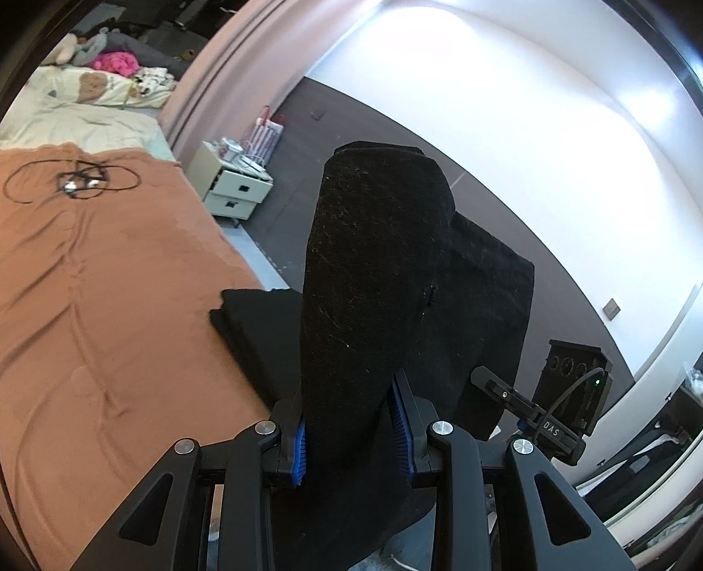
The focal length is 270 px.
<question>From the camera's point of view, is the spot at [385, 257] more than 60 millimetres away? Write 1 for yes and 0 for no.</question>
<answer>1</answer>
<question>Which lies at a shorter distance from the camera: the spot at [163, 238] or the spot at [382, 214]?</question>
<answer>spot at [382, 214]</answer>
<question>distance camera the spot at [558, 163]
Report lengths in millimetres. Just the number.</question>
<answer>967</answer>
